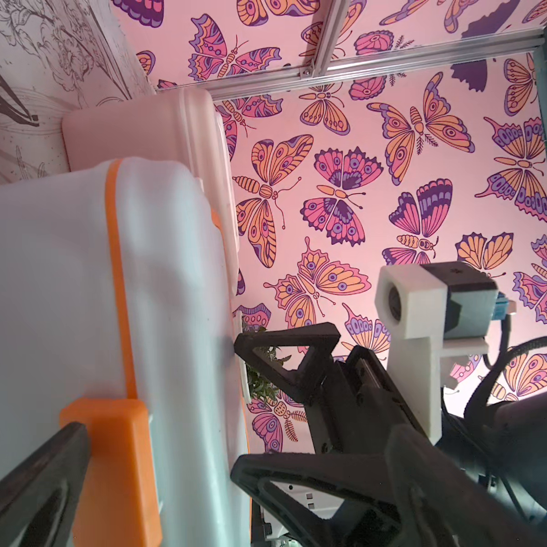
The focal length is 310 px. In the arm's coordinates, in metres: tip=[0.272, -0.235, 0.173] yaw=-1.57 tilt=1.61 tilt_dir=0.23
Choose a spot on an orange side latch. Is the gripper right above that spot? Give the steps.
Orange side latch: pixel (111, 468)
Going straight down, the gripper lands at: (134, 457)
Error right in the image: about 0.001 m
Error up in the image: about 0.000 m
Image right, in the arm's axes = (cos(yaw), sin(yaw)) = (cos(-1.57), sin(-1.57)) = (0.001, -1.000)
Image up, in the arm's axes = (-sin(yaw), cos(yaw)) = (1.000, 0.001)
Move = error right * image right + error up * image up = 0.001 * (0.001, -1.000) + 0.000 * (1.000, 0.001) = (0.000, -0.001) m
Target = tip + move = (0.272, -0.235) + (0.000, -0.001) = (0.272, -0.236) m
Distance to move = sqrt(0.000^2 + (-0.001)^2) = 0.001 m
Lined up (within 0.02 m)? 0.001 < 0.02, so yes
